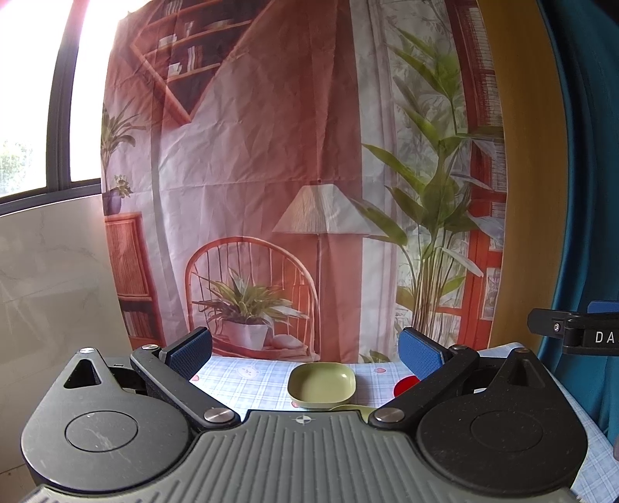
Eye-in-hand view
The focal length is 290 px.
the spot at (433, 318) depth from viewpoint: 69 centimetres
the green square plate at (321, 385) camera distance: 59 centimetres
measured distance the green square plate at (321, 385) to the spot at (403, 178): 49 centimetres
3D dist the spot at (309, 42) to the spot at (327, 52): 5 centimetres
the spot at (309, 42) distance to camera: 56 centimetres
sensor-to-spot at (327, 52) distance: 56 centimetres
